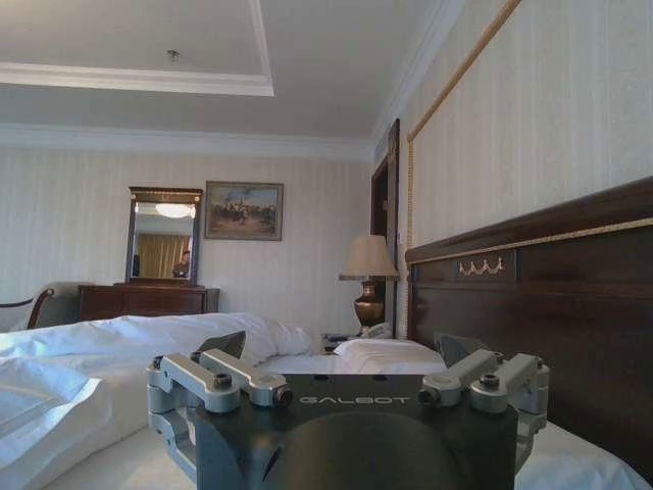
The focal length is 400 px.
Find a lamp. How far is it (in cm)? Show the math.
Position in the image: (368, 264)
Opposite edges: (355, 239), (382, 312)
Size in pixels = sqrt((382 - 355)**2 + (312 - 239)**2) = 78 px
Real size ~ 52.1 cm
Depth = focal length * real size / size in pixels = 400 * 52.1 / 78 = 267.2 cm
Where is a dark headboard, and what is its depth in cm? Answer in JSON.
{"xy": [552, 283], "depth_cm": 97.9}
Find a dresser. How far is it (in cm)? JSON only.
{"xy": [100, 301], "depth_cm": 339.1}
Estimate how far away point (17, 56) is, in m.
2.860
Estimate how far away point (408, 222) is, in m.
2.512
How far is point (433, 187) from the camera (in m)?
2.094
